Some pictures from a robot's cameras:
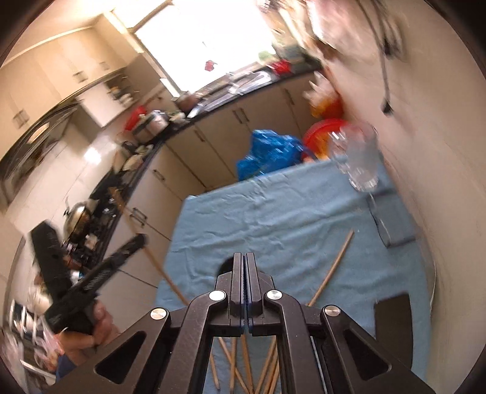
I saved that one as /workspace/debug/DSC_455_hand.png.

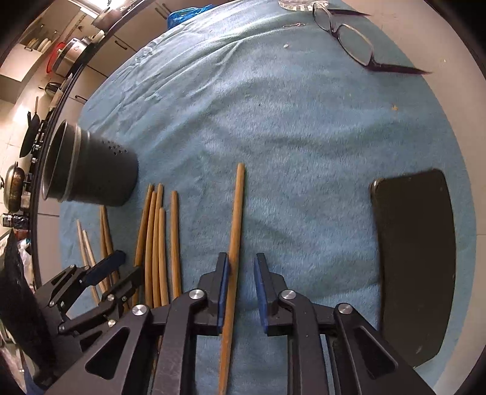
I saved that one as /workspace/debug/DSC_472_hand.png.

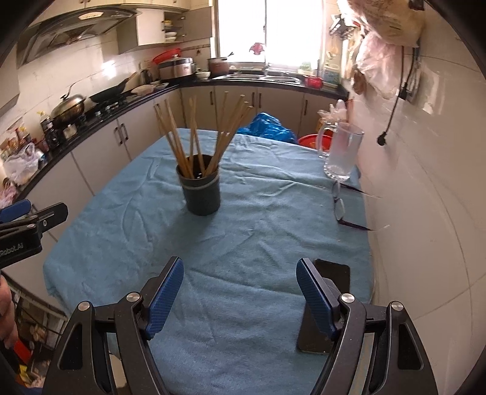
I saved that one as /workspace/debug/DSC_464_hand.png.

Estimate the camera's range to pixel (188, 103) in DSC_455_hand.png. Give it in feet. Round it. 5 ft
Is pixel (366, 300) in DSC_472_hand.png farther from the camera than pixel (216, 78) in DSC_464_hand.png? no
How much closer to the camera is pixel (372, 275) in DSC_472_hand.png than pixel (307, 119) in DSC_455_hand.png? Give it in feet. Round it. 4 ft
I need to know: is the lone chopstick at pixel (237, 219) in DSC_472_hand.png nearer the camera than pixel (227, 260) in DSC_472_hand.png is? no
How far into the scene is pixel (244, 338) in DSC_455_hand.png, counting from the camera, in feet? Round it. 1 ft
